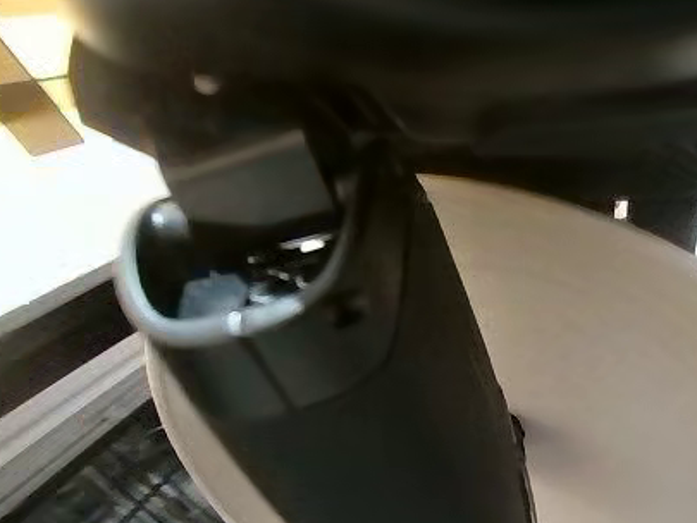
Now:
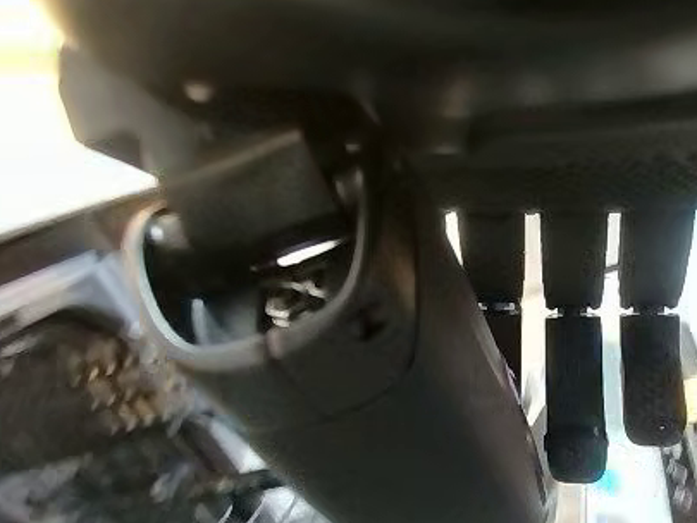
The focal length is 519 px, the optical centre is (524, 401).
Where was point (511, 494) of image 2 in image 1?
on the gripper
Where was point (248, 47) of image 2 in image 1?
on the gripper
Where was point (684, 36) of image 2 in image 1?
on the gripper
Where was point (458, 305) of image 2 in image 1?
on the gripper
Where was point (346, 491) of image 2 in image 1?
on the gripper
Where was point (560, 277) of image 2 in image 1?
moved
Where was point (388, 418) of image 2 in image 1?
on the gripper
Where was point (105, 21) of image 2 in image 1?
on the gripper
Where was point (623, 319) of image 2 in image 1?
moved
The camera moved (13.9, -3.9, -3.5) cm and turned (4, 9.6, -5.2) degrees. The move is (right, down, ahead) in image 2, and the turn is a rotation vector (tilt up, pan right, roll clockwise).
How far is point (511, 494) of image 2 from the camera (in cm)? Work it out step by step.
Match in image 1: it moves with the camera, so can't triangulate
Depth ≈ 8.3 cm
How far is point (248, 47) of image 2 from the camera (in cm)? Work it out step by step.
Match in image 1: it moves with the camera, so can't triangulate
Depth ≈ 4.2 cm
